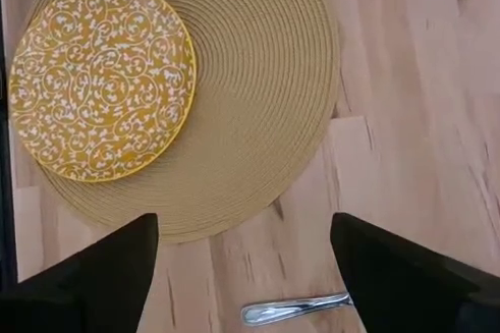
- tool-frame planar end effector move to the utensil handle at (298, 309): Right by 2.8 inches, down by 7.1 inches.
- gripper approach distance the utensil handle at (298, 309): 6.0 inches.
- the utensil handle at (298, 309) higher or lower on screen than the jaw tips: Lower.
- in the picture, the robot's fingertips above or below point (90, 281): Above.
